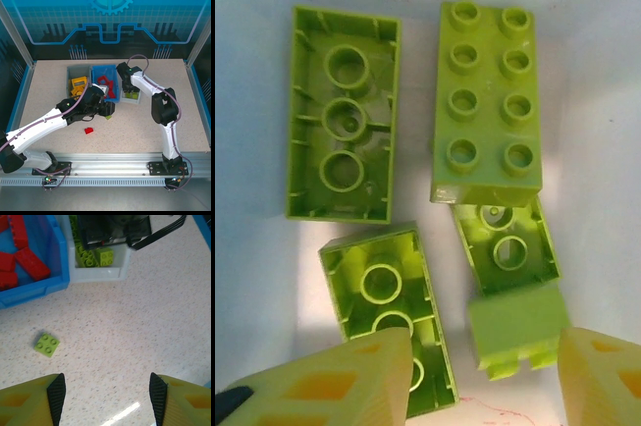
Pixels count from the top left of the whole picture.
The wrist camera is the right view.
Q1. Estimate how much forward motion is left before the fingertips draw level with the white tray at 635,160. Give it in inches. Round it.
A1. 1 in

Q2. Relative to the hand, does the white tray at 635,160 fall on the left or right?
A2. right

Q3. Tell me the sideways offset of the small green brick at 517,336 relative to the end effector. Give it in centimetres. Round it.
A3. 1 cm right

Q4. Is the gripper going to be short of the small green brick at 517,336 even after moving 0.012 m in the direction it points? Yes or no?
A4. yes

